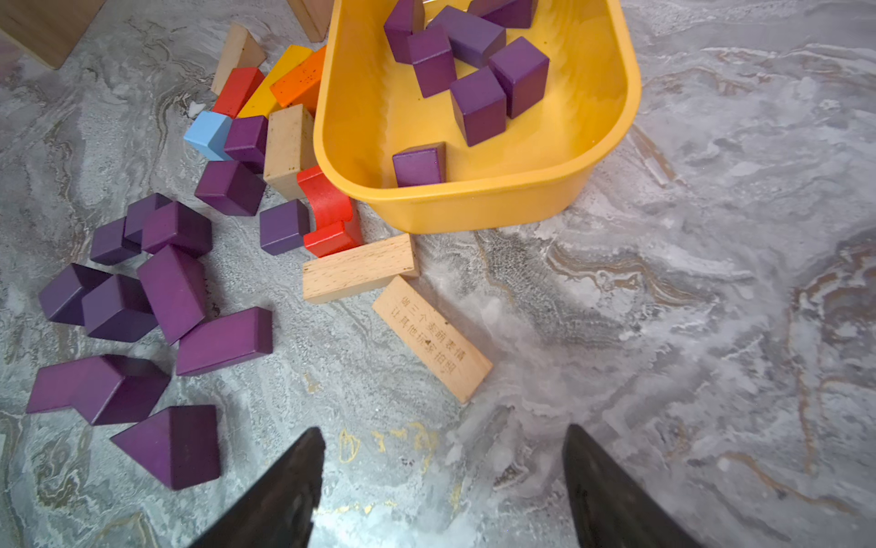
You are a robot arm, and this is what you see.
Input: Dragging the mouse pointer from the plain tan wooden plank near (432, 338) to the loose purple bricks near (176, 290) in this image, which way would it move, left or right?
1) right 2) left
Output: 2)
Input: Would nudging the loose purple bricks near (176, 290) a little to the left in the camera's view make the gap between the loose purple bricks near (176, 290) and the gripper larger or smaller?
1) smaller 2) larger
Output: 2)
